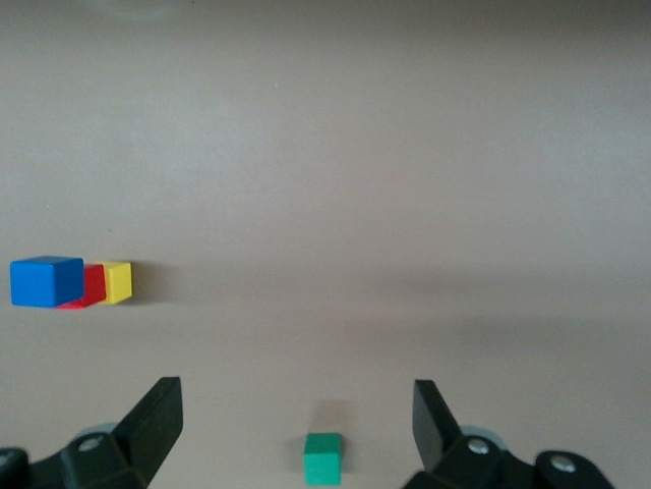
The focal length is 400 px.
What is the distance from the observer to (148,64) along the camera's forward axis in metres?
0.532

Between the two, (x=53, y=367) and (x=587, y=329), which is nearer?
(x=587, y=329)

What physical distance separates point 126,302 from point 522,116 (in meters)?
0.610

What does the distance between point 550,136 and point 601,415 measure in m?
0.401

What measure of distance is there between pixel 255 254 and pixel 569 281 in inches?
17.18

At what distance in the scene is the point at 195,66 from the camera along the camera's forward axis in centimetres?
53.0

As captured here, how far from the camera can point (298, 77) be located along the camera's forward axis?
52.5 cm

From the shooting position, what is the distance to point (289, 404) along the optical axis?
580 mm

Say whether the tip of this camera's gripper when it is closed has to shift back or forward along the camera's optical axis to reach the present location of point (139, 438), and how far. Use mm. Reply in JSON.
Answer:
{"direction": "back", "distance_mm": 48}

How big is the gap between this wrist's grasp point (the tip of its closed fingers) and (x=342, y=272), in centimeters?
39.1

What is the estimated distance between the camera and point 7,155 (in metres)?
0.555

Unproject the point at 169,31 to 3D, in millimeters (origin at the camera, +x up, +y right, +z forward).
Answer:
(289, -214, 526)

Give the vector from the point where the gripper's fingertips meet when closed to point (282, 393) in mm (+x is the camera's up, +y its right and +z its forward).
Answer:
(-157, -57, 415)

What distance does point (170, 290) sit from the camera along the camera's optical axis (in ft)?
1.866

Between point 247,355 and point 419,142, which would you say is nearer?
point 419,142

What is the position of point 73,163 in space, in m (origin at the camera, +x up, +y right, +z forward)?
(0.117, -0.360, 0.552)

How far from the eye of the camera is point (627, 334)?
0.543 metres

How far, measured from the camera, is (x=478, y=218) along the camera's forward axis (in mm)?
535

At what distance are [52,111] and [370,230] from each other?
47.4cm

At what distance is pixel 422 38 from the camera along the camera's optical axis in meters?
0.512

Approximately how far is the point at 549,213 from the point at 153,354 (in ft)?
1.964

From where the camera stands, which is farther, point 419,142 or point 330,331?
point 330,331

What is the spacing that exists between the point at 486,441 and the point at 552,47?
56.4 cm

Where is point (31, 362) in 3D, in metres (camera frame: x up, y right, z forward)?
(-0.177, -0.453, 0.594)

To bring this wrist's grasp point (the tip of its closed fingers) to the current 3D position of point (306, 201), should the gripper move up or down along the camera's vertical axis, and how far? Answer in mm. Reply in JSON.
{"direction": "up", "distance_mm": 122}
